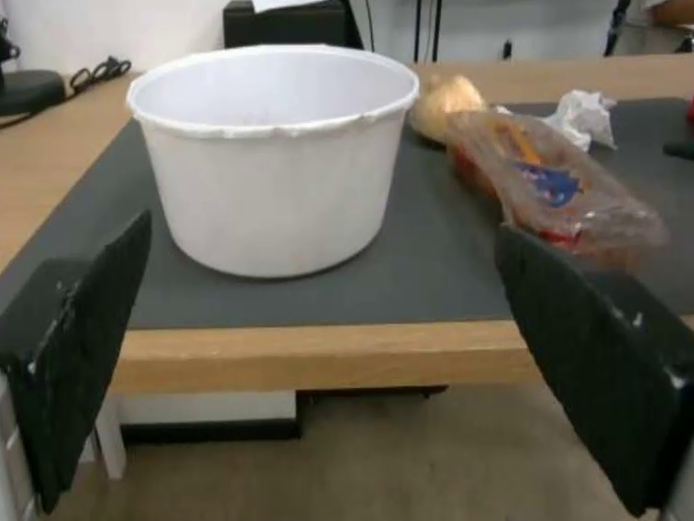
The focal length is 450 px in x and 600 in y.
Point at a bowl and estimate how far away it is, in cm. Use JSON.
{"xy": [273, 154], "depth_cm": 28.5}
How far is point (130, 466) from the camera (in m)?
1.23
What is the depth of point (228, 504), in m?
1.14
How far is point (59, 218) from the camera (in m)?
0.42
